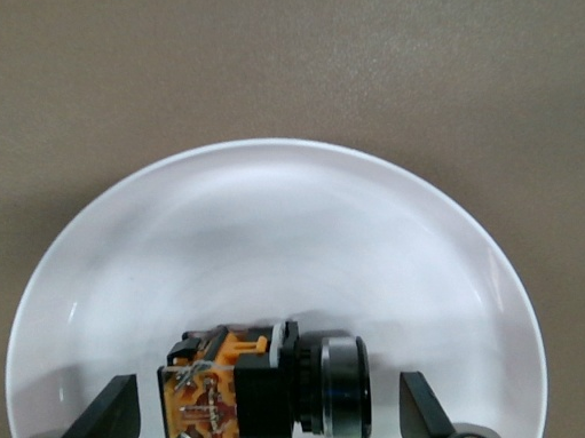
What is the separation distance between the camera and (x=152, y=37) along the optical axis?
0.148 m

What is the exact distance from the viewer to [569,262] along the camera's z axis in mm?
160

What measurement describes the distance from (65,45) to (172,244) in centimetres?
7.6

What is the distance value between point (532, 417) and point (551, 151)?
92 millimetres

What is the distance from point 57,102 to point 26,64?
0.62 inches

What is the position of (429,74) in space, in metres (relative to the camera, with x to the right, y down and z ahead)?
(0.046, -0.049, 0.149)

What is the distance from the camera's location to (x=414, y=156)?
15.4cm

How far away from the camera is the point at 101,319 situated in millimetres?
161

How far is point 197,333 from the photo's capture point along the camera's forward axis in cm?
16.2

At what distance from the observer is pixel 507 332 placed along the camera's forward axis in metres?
0.152

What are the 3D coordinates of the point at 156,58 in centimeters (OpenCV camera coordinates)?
(-4.6, -5.4, 15.0)

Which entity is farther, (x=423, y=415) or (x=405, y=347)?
(x=405, y=347)

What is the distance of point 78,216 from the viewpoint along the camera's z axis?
5.47 inches

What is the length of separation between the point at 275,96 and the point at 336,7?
1.38 inches

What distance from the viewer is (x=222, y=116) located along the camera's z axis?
0.153 meters

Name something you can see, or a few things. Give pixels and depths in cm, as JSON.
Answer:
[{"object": "orange switch", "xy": [262, 391], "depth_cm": 13.9}, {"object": "plate", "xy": [271, 252], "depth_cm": 15.6}]
